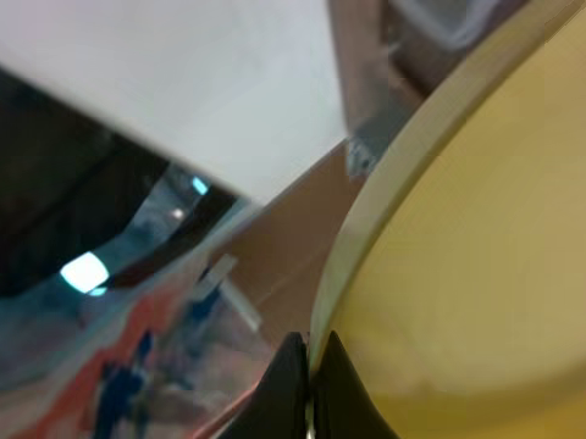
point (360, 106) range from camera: 87.0 cm
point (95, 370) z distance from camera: 138.9 cm
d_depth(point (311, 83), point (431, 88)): 29.8 cm
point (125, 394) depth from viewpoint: 135.5 cm
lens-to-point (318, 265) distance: 125.5 cm
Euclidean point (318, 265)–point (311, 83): 61.3 cm
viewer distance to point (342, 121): 111.5 cm
